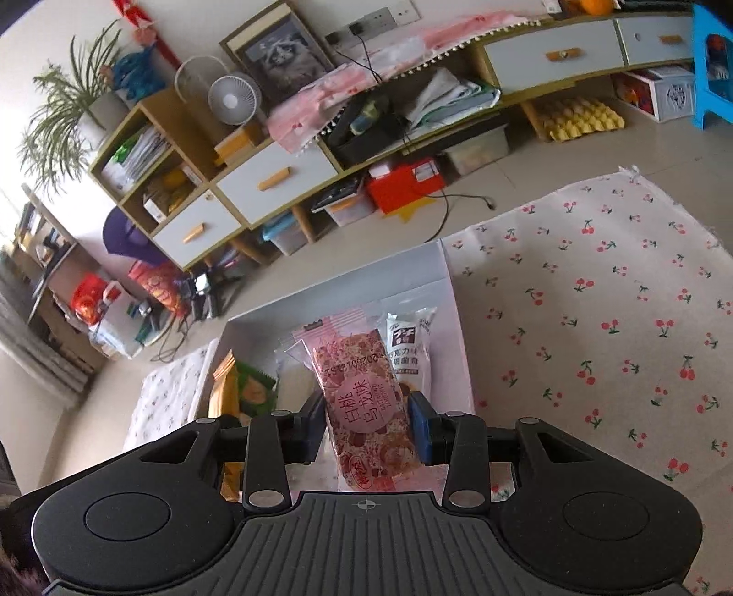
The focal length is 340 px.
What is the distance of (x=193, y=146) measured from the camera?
36.52 inches

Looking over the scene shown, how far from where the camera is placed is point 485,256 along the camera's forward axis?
29.9 centimetres

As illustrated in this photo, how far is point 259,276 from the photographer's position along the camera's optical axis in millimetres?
1263

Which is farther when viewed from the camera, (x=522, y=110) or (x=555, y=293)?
(x=522, y=110)

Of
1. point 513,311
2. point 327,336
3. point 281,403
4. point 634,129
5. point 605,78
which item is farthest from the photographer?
point 605,78

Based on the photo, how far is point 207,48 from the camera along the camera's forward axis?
0.826m

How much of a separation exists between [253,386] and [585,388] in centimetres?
26.0

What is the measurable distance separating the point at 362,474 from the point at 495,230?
0.273 m

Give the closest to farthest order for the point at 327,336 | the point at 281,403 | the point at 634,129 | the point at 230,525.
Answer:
the point at 230,525 → the point at 327,336 → the point at 281,403 → the point at 634,129

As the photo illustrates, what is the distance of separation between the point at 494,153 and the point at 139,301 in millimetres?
1782

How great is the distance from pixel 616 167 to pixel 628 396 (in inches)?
34.10

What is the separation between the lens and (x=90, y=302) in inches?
51.99

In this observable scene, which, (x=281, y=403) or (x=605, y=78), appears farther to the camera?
(x=605, y=78)

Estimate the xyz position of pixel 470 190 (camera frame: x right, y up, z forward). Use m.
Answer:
(0.303, 0.371, 0.928)

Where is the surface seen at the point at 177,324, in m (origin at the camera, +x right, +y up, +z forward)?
(-0.882, -0.036, 1.420)

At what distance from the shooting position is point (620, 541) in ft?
0.118

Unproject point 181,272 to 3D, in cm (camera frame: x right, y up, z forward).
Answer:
(-80.6, 19.1, 132.2)

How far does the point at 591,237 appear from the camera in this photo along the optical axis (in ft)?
0.810

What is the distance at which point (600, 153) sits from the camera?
74.1 centimetres

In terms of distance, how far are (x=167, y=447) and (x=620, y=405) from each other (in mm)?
227

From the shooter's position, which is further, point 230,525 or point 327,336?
point 327,336

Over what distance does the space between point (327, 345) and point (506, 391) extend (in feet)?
0.450

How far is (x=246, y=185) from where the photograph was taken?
3.250 feet
